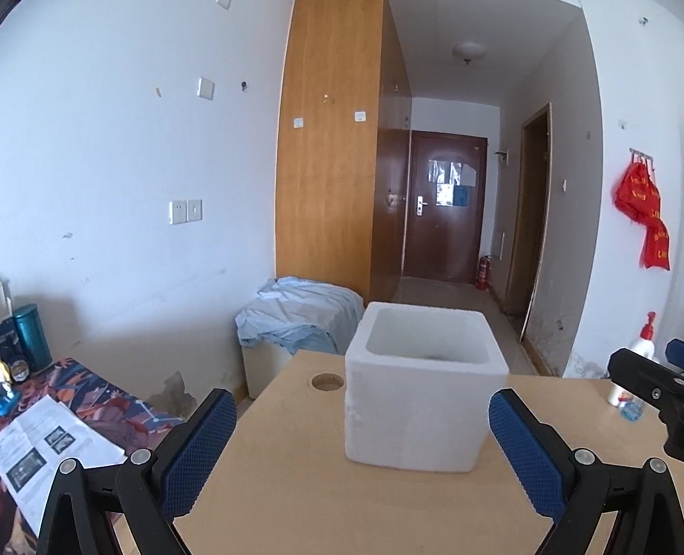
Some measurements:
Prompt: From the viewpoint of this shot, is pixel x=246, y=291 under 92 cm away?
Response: No

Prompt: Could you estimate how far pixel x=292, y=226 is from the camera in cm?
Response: Roughly 176 cm from the viewpoint.

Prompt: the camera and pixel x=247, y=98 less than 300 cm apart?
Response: Yes

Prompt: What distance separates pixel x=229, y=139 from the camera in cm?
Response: Close to 124 cm.

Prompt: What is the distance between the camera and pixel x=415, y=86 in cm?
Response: Depth: 315 cm.

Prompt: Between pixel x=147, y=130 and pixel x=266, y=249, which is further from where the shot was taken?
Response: Pixel x=266, y=249 is the farther one.

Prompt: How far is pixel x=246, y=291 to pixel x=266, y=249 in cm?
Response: I'd say 29 cm.

